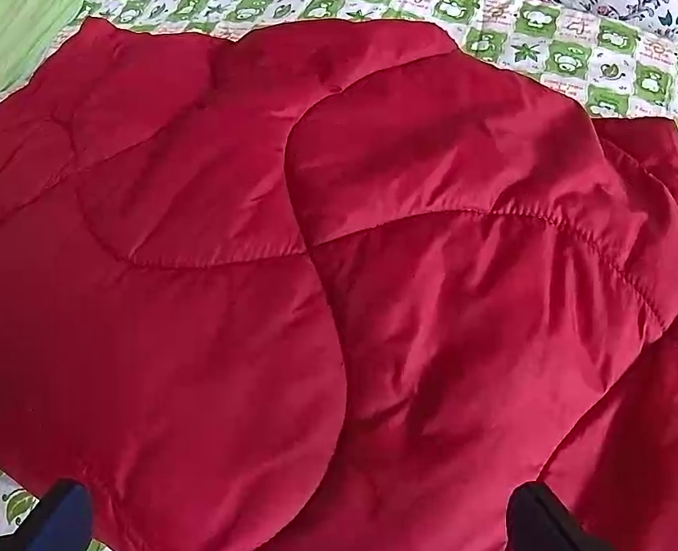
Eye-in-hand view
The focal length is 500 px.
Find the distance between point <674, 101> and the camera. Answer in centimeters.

It's 35.0 centimeters away.

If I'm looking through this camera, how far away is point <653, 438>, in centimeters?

Roughly 13.5 centimeters.

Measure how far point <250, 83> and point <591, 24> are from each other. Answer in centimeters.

roughly 35.5 centimeters

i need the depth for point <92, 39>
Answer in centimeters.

That's 32.6 centimeters.

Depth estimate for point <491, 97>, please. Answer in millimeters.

Maybe 223 millimeters.

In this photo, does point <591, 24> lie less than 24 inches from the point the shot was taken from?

Yes.

